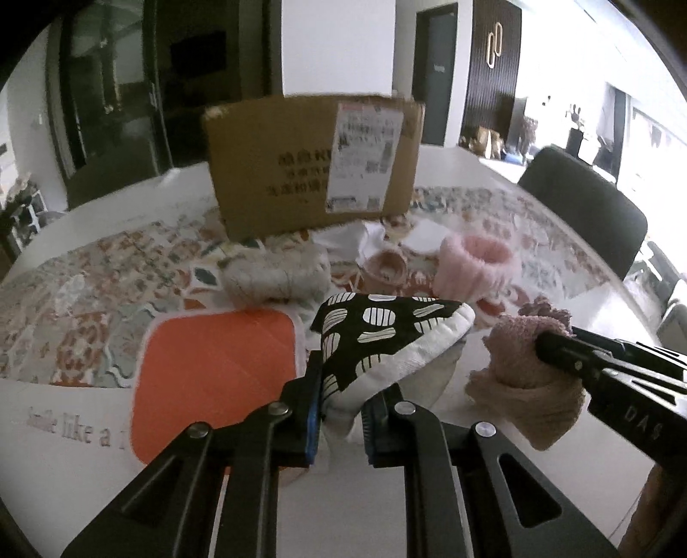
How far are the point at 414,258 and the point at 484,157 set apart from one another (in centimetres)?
239.8

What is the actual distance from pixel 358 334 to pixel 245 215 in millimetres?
222

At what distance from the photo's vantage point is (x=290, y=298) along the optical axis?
0.212 metres

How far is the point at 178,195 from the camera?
0.412 metres

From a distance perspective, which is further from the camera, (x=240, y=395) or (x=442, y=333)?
(x=240, y=395)

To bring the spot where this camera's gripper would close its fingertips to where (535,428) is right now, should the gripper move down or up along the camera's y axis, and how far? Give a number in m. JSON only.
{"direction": "down", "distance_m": 0.045}

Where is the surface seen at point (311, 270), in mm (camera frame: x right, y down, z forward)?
(-23, -17, 207)

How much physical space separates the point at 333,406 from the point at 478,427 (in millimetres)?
49

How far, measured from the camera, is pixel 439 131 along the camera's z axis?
2.508 meters

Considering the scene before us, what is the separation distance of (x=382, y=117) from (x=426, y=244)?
150mm

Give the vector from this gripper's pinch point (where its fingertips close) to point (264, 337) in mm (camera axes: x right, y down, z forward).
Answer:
(-59, 1, 67)

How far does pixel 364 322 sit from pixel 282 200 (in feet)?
0.680

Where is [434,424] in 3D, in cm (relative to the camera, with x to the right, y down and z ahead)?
(2.7, 3.8, 6.6)

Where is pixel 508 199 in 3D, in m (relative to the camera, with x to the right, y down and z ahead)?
(0.331, -0.182, 0.423)

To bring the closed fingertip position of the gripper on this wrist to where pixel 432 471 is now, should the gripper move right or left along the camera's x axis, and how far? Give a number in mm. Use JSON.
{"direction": "right", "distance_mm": 22}

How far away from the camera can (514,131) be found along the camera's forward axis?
2.049 m

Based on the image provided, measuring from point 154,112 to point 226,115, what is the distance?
1.508 metres

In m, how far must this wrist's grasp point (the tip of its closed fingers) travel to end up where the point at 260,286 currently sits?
0.100

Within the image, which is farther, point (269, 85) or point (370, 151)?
point (269, 85)

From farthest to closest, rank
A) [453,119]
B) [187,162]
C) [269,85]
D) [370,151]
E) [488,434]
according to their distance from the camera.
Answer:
[453,119] → [187,162] → [269,85] → [370,151] → [488,434]

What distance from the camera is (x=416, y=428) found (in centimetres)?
6.5

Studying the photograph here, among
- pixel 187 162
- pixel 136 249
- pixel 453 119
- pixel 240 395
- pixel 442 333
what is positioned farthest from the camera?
pixel 453 119

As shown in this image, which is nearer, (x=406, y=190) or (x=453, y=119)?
(x=406, y=190)

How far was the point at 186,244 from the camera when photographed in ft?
0.970

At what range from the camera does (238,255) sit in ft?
0.895

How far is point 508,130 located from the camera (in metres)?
2.084

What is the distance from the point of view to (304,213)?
0.953 ft
